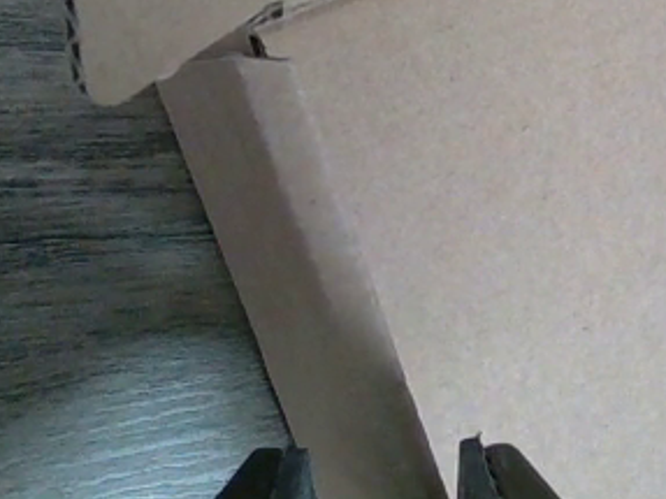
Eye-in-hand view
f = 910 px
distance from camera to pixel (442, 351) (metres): 0.134
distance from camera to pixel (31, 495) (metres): 0.113
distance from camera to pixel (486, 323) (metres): 0.137
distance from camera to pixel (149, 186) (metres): 0.113
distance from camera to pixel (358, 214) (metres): 0.122
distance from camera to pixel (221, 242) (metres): 0.117
